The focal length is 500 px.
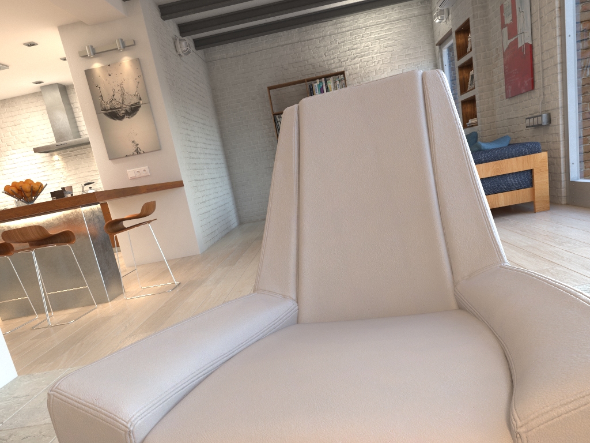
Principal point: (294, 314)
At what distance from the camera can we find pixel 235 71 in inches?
346

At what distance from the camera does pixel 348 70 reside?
8.70 meters

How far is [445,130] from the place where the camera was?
1.25 meters

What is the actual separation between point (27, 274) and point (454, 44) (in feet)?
20.1

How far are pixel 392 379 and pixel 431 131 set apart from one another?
714 mm

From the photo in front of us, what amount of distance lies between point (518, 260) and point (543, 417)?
2.83m

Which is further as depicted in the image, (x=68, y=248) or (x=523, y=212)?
(x=523, y=212)

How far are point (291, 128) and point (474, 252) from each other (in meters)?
0.61

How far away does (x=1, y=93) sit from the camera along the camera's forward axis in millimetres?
8146

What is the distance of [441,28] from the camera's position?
7.99m

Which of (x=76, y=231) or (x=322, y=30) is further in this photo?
(x=322, y=30)

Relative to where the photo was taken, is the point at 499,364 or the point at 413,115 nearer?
the point at 499,364

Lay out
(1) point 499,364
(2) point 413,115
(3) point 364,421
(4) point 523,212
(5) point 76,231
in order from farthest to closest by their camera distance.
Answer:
(4) point 523,212 → (5) point 76,231 → (2) point 413,115 → (1) point 499,364 → (3) point 364,421

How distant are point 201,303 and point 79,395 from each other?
2.82 metres

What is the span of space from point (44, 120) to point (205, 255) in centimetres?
480

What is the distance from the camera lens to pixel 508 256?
3.32 metres

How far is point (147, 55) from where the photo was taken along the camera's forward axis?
18.8 feet

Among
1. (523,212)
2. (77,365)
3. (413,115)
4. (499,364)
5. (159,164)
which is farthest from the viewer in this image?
(159,164)

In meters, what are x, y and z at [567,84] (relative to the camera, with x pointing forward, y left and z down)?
(4.46, -2.42, -2.05)

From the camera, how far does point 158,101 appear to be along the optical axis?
5.87 metres

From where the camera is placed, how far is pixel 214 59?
8752mm

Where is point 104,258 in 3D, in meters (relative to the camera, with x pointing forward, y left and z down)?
(4.44, 1.68, -0.50)

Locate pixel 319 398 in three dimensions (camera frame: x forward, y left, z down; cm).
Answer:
(86, -4, 14)
